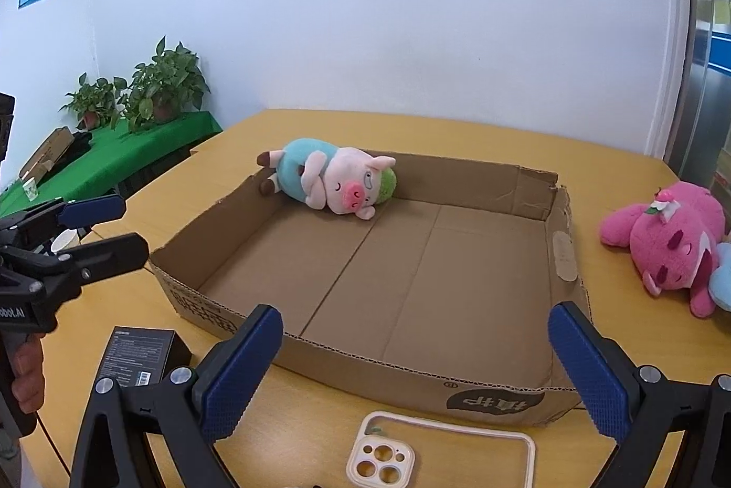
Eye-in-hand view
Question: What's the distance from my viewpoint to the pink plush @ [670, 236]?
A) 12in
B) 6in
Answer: A) 12in

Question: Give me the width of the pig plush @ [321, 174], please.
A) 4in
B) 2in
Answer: A) 4in

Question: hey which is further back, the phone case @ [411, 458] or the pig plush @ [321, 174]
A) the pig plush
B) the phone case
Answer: A) the pig plush

